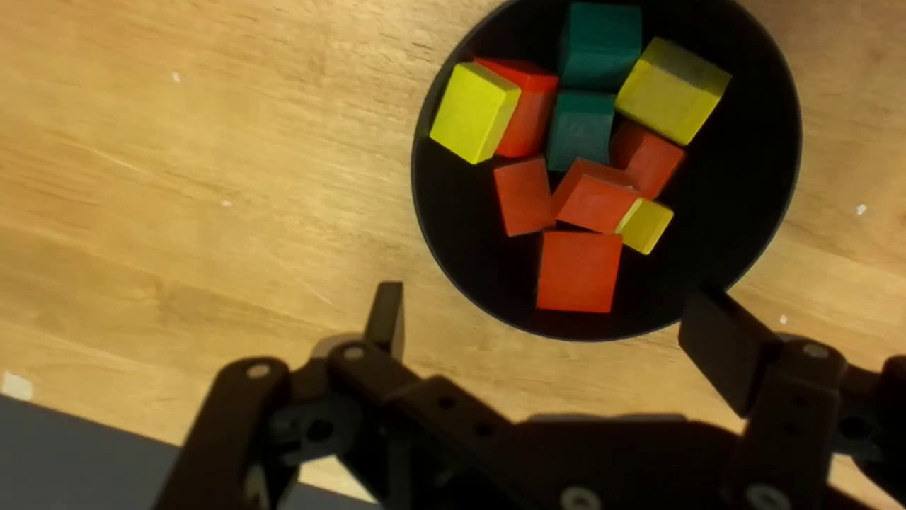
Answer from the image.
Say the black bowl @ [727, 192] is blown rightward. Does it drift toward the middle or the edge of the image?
The edge.
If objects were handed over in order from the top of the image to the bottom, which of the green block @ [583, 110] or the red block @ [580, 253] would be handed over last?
The red block.
